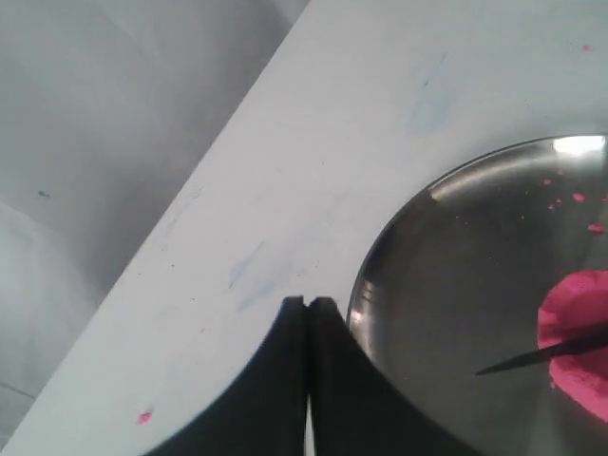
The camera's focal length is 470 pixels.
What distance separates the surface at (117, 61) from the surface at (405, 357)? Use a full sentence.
The surface at (117, 61) and the surface at (405, 357) are 45.3 centimeters apart.

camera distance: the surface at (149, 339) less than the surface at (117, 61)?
yes

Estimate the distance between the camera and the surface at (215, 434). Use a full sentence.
From where the picture was taken, the surface at (215, 434) is about 6.3 centimeters away.

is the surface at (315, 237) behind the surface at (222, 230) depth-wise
no

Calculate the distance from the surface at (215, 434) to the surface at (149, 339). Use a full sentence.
Taking depth into account, the surface at (215, 434) and the surface at (149, 339) are 42.5 centimeters apart.

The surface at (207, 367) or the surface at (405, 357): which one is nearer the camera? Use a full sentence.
Looking at the surface at (207, 367) and the surface at (405, 357), what sits nearer the lens is the surface at (405, 357).

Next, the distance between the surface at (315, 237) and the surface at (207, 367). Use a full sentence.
The 3D distance between the surface at (315, 237) and the surface at (207, 367) comes to 14.5 centimeters.

